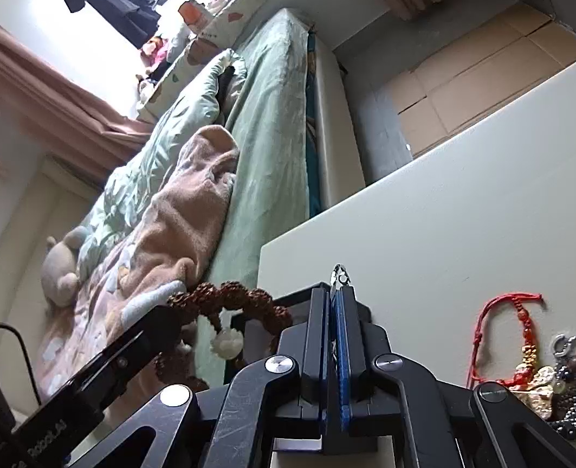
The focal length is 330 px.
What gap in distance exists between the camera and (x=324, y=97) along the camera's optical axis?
0.944 metres

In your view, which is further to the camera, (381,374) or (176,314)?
(176,314)

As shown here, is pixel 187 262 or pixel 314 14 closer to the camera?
pixel 187 262

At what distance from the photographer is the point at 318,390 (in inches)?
3.03

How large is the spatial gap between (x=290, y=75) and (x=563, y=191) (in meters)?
0.795

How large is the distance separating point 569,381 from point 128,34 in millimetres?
2411

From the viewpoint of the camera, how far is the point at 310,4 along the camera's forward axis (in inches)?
51.38

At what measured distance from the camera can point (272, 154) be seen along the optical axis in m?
0.577

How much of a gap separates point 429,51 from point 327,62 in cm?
41.4

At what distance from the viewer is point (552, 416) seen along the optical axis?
11.4 cm

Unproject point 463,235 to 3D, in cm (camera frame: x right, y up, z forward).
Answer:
(12.6, -0.2, 21.8)

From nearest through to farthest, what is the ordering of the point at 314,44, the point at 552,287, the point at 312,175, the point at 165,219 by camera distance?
the point at 552,287
the point at 165,219
the point at 312,175
the point at 314,44

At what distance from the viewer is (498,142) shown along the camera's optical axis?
0.221 m

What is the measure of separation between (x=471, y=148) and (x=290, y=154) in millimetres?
413

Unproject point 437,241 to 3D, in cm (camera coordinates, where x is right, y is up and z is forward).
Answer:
(11.1, -0.6, 23.3)

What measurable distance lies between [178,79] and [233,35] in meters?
0.418

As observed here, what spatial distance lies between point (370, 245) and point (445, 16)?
4.535 ft

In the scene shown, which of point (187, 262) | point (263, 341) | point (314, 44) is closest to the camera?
point (263, 341)

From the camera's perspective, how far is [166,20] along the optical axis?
78.53 inches

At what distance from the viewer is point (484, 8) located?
36.54 inches

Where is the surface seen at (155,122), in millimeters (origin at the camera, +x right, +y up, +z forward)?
(-823, 658, 1850)

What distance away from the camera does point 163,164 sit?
84.9cm

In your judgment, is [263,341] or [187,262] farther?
[187,262]
